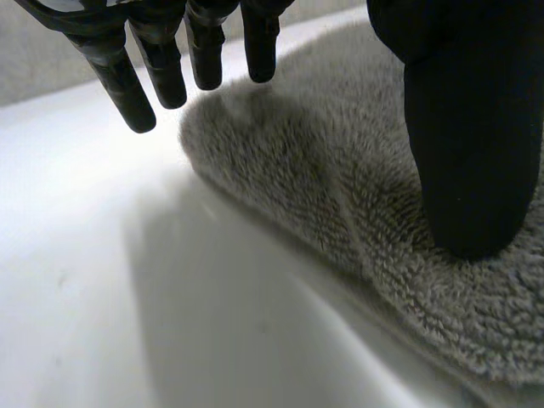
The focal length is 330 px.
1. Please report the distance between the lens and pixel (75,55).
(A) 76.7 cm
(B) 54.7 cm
B
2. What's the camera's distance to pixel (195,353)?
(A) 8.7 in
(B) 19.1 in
A
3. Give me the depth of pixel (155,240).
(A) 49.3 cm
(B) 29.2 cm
B
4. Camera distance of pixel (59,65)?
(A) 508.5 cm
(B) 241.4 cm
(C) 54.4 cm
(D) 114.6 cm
C
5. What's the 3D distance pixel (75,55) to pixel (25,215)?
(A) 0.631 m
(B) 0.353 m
B
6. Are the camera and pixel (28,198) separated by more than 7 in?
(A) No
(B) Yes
B
